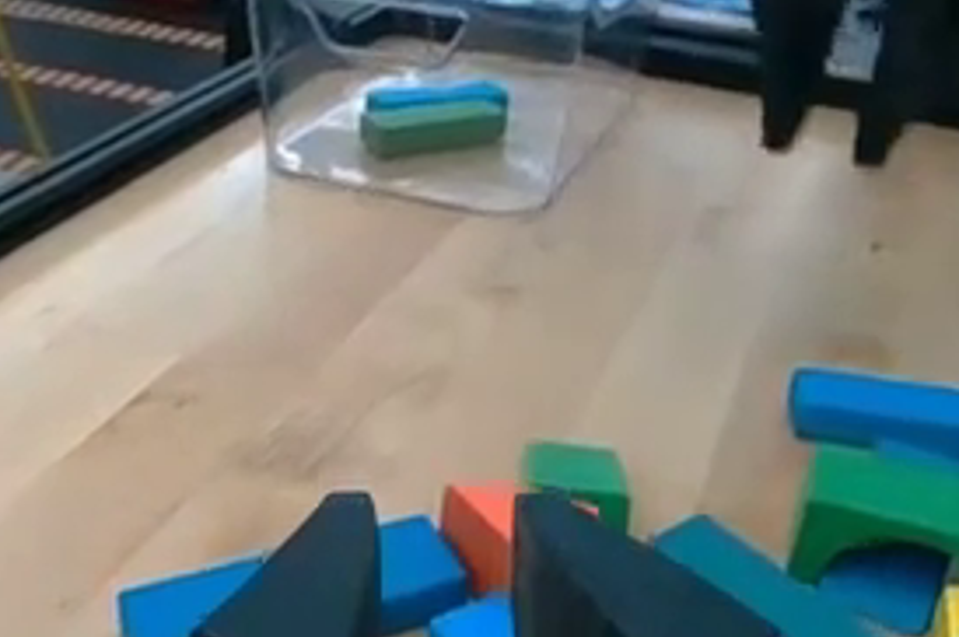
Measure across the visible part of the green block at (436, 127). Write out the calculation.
Physical span ≈ 6.7 cm
Endpoints: (361, 135), (504, 121)
Span in the image = √((504 - 361)² + (135 - 121)²) = 144 px
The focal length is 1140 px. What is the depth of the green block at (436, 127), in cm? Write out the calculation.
Distance from the camera = focal length × physical span / span in the image = 1140 × 6.7 / 144 = 53.0 cm
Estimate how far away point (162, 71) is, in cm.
319.1
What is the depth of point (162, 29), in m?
3.509
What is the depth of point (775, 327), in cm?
44.8
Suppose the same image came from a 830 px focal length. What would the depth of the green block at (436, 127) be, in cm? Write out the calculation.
Distance from the camera = focal length × physical span / span in the image = 830 × 6.7 / 144 = 38.6 cm
